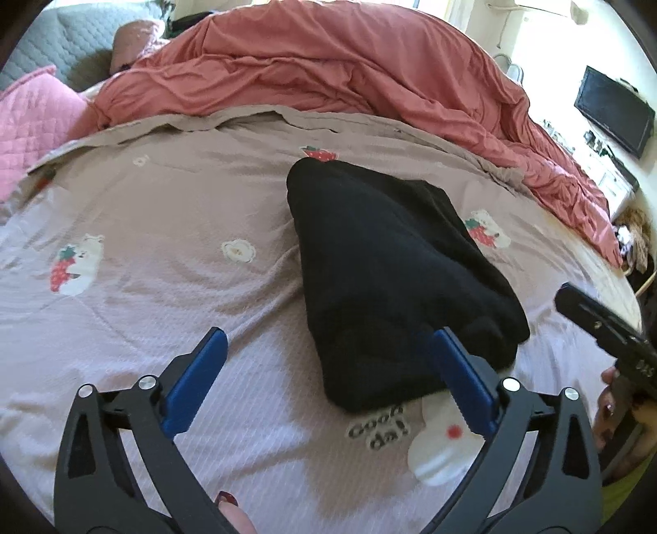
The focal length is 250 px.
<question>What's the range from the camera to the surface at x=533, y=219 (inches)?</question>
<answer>Close to 16.8in.</answer>
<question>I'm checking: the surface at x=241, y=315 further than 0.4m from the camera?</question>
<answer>No</answer>
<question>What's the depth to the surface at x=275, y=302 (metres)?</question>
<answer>I'd say 0.204m.</answer>
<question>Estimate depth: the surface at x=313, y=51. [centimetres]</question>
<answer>Its depth is about 41.7cm.</answer>
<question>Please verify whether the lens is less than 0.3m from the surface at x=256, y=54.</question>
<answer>No</answer>
